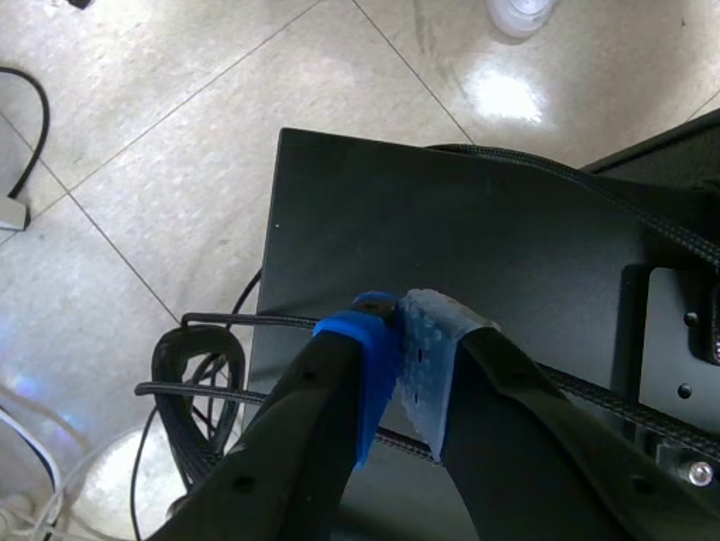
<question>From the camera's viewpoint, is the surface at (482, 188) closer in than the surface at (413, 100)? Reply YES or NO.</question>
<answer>YES</answer>
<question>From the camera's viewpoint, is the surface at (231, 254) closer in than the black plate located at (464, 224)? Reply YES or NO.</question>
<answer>NO</answer>
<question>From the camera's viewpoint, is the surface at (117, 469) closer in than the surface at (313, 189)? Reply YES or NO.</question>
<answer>NO</answer>
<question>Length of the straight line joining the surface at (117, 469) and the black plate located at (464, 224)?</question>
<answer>roughly 66.3 centimeters</answer>
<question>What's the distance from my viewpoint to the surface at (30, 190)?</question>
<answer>roughly 76.5 centimeters</answer>
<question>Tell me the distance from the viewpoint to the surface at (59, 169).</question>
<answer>roughly 76.7 centimeters</answer>
